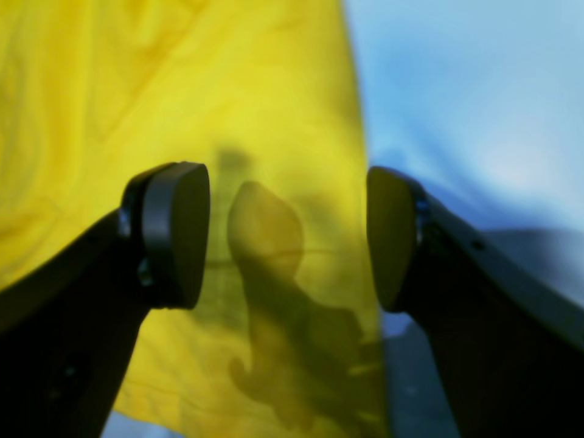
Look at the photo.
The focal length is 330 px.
<question>What distance is there between the point at (180, 293) and the point at (149, 221) in mm?</question>
<answer>~22 millimeters</answer>
<question>What distance is there between the point at (90, 384) and the point at (52, 271) in mm?</question>
<answer>~26 millimeters</answer>
<question>What distance is there between the point at (578, 339) and the point at (30, 250) in mm?</question>
<answer>~240 millimeters</answer>
<question>Answer this for the image: the point at (30, 250) closer to the camera than the point at (180, 293)?</question>
<answer>no</answer>
<question>What's the z-distance of the point at (90, 384) from the camera in mm?</question>
<answer>~70 millimeters</answer>
<question>Compare the depth of the point at (578, 339) and the point at (149, 221). Which is farther?</question>
<answer>the point at (149, 221)</answer>
